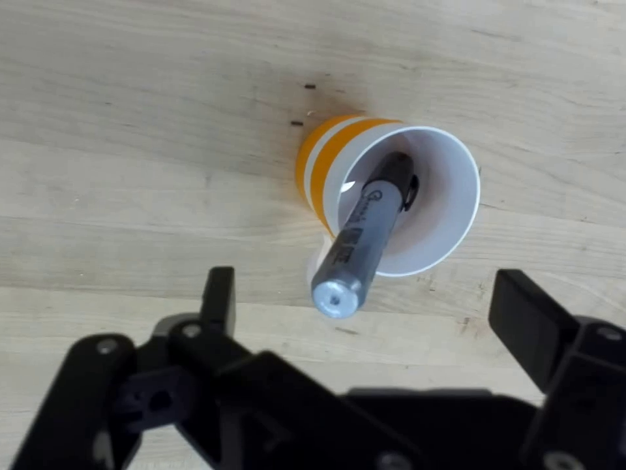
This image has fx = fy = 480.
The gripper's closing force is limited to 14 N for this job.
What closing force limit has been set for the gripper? The gripper's closing force is limited to 14 N.
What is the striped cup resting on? A pale wooden surface
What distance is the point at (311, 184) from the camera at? roughly 25.3 cm
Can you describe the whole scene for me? A white cup with orange stripes sits on a light wooden surface, with a grey marker leaning inside it and sticking out past the rim. The black fingers of a gripper reach in from the bottom of the view. Two tiny dark marks are visible on the wood near the cup.
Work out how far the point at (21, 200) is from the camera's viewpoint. roughly 24.7 cm
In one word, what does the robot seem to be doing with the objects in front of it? Grasping
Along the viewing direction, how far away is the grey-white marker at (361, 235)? roughly 19.5 cm
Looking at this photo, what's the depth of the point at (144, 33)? roughly 24.0 cm
